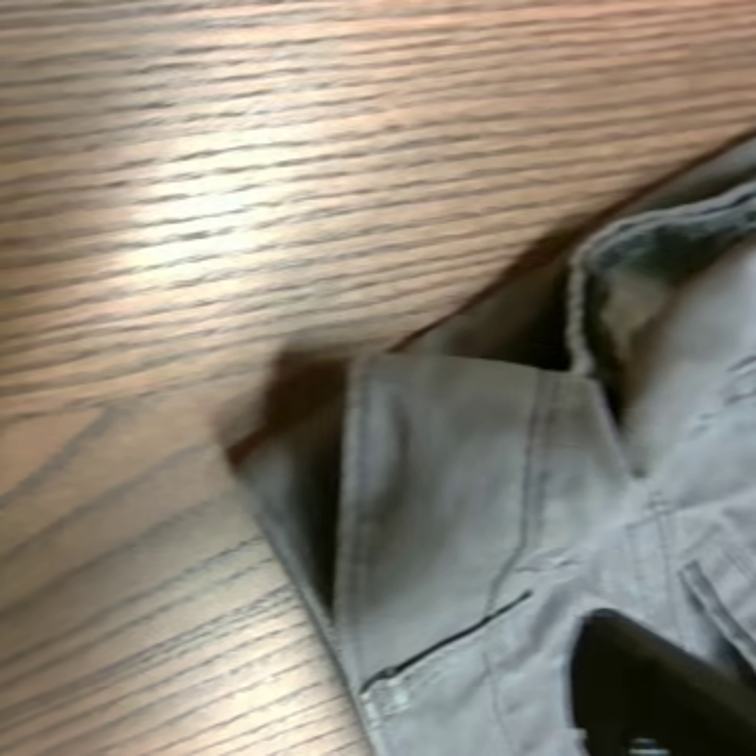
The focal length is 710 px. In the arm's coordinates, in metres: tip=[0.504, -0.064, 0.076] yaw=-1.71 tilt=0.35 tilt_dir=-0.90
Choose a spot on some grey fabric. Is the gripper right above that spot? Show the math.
Grey fabric: pixel (654, 444)
Going straight down, the gripper lands at: (189, 455)
Offset right in the picture ≈ 0.097 m
Offset up in the picture ≈ 0.009 m
Picture right, in the arm's axes = (cos(yaw), sin(yaw)) = (cos(-1.71), sin(-1.71)) = (-0.139, -0.990)
Picture up, in the arm's axes = (-sin(yaw), cos(yaw)) = (0.990, -0.139)
Move = offset right × picture right + offset up × picture up = 0.097 × (-0.139, -0.990) + 0.009 × (0.990, -0.139) = (-0.005, -0.097) m
Goal = tip + move = (0.504, -0.064) + (-0.005, -0.097) = (0.499, -0.161) m
Length of the move = √((-0.005)² + (-0.097)²) = 0.097 m
Lined up (within 0.02 m)? 0.097 ≥ 0.02, so no
